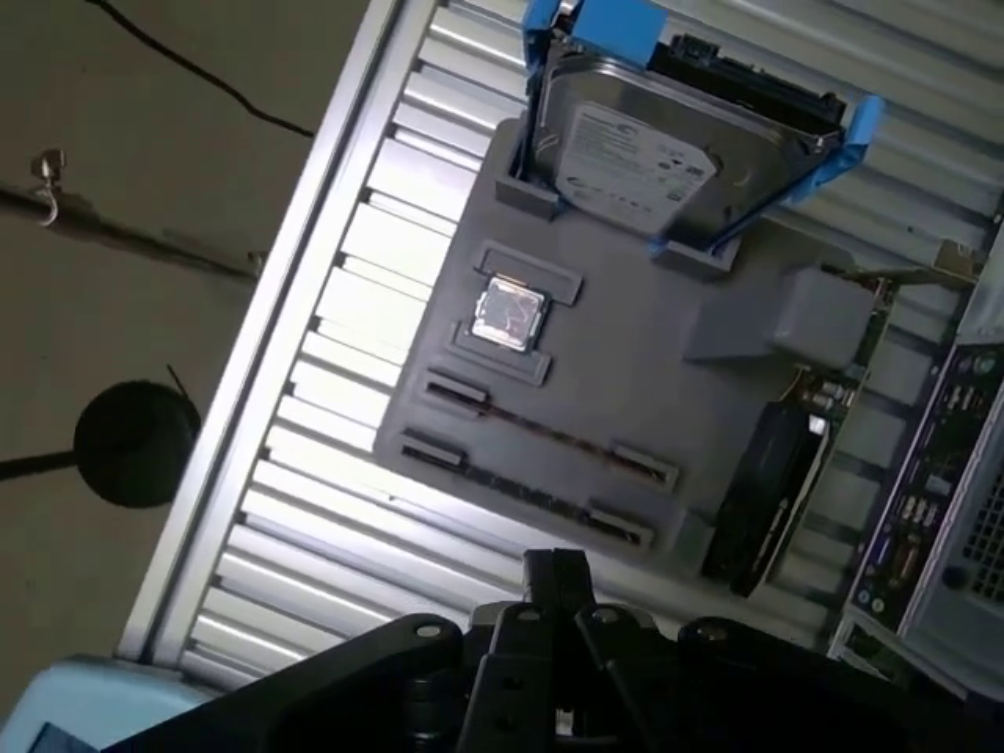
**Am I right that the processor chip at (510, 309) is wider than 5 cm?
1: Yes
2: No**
2

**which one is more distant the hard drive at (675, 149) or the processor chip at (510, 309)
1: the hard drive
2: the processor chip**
2

